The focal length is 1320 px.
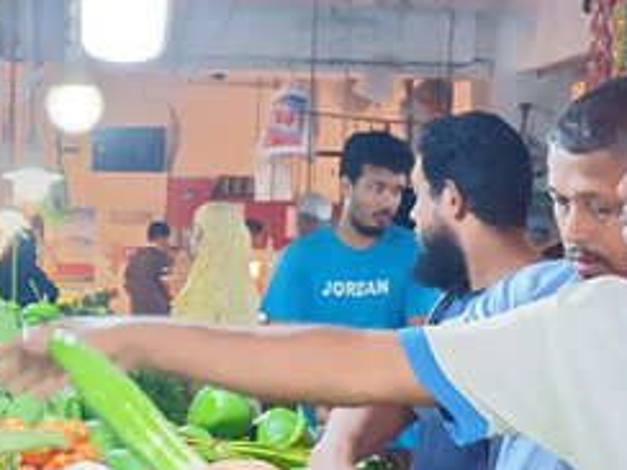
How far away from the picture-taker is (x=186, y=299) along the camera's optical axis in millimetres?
9185

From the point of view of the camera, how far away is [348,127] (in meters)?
17.8

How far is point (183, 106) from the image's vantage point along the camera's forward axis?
18.4 m

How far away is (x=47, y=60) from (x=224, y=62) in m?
2.18

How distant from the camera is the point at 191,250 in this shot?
15.3m

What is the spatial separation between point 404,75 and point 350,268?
1042 centimetres

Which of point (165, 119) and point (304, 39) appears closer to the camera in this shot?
point (304, 39)

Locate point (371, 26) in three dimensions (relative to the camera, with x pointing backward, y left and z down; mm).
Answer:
(-15092, -607, -2286)

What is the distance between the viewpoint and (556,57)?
43.0 feet

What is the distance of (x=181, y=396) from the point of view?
16.7ft

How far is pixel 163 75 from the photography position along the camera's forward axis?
56.7 feet

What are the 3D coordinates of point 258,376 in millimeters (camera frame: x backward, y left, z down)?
(-2381, 100, 254)

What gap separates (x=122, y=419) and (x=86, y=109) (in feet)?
22.0

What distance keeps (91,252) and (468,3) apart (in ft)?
23.4

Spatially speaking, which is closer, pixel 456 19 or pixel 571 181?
pixel 571 181

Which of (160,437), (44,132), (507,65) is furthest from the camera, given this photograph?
(44,132)

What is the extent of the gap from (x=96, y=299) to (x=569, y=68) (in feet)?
21.0

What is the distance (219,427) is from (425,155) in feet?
3.60

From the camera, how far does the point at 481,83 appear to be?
15031 millimetres

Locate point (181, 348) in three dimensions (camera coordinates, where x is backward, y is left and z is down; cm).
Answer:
(-236, 24, 20)

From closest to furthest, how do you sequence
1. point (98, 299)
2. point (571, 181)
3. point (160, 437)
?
point (160, 437)
point (571, 181)
point (98, 299)

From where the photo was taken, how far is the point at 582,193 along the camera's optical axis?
318cm
